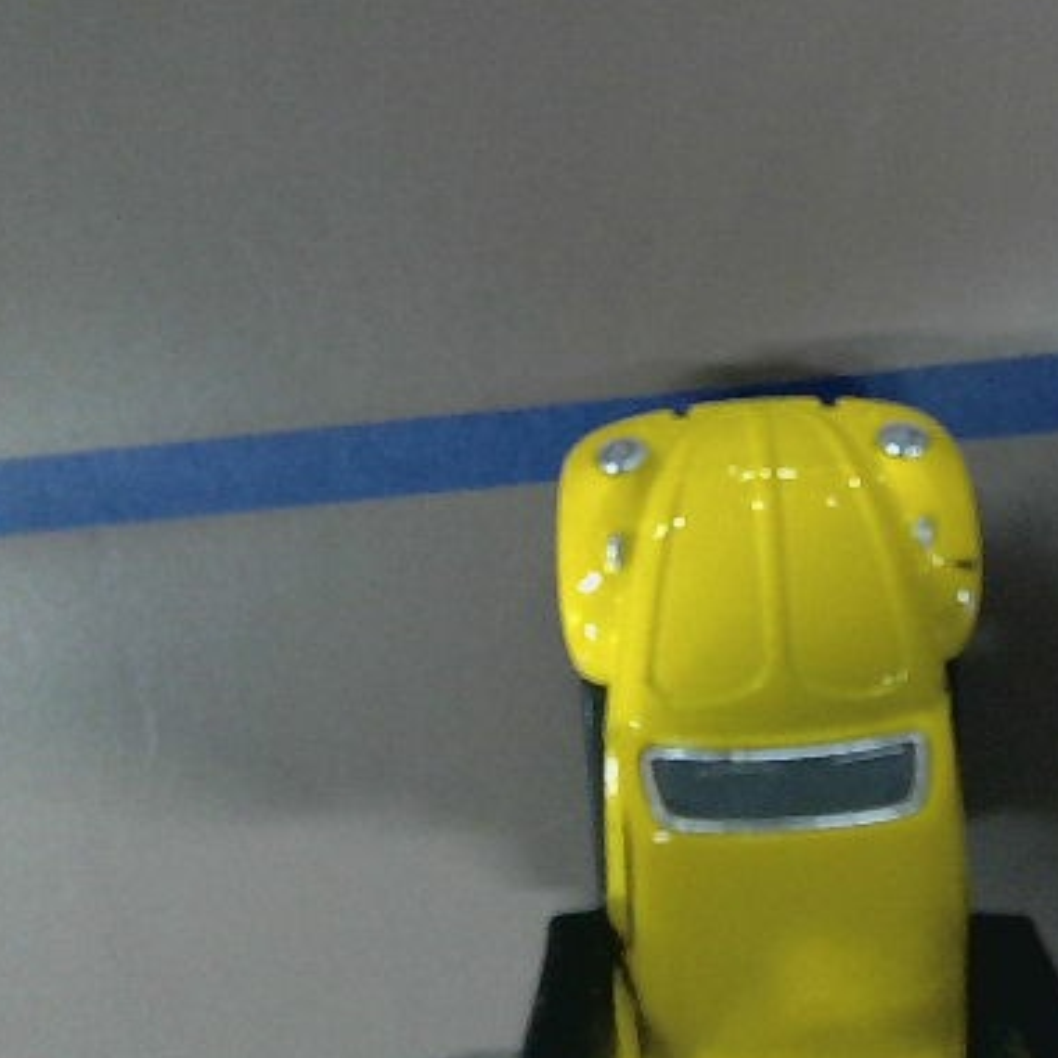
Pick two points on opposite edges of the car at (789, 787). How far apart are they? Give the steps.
Real span ≈ 3.8 cm
Edges: (597, 787), (959, 787)
Apparent span = 959 - 597 = 362 px
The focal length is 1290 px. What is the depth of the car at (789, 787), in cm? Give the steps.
Depth = focal length * real span / apparent span = 1290 * 3.8 / 362 = 13.5 cm
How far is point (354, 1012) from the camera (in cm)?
18.9
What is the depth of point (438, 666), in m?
0.177
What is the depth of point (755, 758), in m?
0.133
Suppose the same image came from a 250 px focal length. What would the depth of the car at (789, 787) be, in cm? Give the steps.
Depth = focal length * real span / apparent span = 250 * 3.8 / 362 = 2.6 cm
